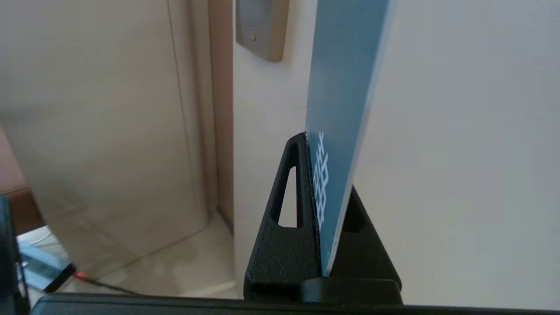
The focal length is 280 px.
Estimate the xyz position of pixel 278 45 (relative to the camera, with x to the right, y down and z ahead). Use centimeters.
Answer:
(-0.3, -12.7, 31.6)

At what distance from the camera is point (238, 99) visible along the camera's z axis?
459mm

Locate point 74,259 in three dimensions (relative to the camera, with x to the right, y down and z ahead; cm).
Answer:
(-62.3, 30.6, 83.7)

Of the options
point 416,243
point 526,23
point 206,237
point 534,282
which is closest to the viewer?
point 526,23

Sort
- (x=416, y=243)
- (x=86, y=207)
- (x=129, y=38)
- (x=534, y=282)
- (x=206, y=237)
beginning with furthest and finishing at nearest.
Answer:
(x=206, y=237) → (x=86, y=207) → (x=129, y=38) → (x=416, y=243) → (x=534, y=282)

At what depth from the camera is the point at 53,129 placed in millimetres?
609

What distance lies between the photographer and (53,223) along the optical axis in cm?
72.7

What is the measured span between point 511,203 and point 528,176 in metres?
0.025

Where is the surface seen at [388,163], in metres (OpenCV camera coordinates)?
(0.106, 0.005, 0.276)

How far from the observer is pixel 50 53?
1.758 ft

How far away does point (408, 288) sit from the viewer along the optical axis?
0.324m

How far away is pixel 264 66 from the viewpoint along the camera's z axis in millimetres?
369

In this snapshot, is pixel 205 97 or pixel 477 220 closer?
pixel 477 220

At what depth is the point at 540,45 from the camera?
159 millimetres

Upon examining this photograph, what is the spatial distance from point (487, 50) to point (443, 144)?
75 millimetres

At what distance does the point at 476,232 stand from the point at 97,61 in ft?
2.332

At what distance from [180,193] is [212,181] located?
142 mm

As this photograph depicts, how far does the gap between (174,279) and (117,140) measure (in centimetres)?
53.0

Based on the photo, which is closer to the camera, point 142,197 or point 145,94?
point 145,94

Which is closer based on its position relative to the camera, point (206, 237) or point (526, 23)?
point (526, 23)

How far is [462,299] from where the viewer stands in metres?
0.271

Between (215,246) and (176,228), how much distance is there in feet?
0.519

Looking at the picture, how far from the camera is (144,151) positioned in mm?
782
